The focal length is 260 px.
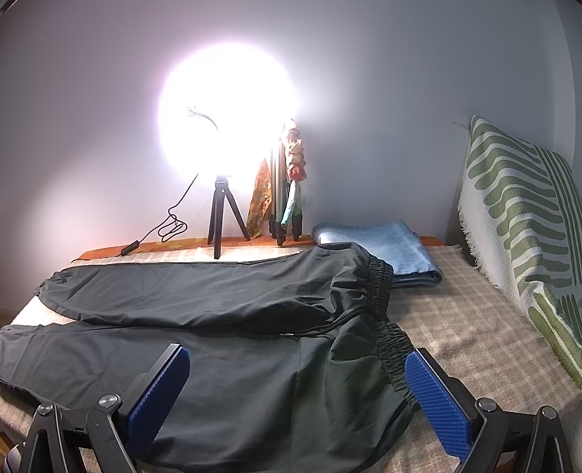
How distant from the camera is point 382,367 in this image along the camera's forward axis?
282 mm

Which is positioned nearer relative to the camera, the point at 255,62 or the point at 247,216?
the point at 255,62

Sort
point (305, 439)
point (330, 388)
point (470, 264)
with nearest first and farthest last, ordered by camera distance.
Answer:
point (305, 439)
point (330, 388)
point (470, 264)

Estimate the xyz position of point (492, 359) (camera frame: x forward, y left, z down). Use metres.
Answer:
(0.286, -0.318, 0.180)

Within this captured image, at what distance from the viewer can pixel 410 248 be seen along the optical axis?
0.536 meters

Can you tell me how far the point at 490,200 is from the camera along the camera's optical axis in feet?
1.788

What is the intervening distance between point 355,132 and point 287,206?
0.273 metres

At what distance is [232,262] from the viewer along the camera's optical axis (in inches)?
21.83

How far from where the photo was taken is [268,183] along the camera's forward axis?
651mm

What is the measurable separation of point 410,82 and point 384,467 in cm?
81.4

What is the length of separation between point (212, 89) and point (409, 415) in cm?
69.3

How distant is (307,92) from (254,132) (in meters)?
0.171

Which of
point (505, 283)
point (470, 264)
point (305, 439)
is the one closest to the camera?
point (305, 439)

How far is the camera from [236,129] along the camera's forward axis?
1.872 feet

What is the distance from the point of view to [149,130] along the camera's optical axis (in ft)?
1.918

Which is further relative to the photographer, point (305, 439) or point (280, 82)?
point (280, 82)

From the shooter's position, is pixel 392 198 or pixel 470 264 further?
pixel 392 198

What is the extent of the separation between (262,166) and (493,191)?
0.607 metres

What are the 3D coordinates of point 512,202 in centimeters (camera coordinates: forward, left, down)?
(46.6, -53.4, -10.6)

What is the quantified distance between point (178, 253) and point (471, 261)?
76.0cm

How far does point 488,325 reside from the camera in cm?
35.6

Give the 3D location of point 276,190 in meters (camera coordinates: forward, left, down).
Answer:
(0.623, 0.035, -0.111)

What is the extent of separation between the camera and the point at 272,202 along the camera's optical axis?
656mm
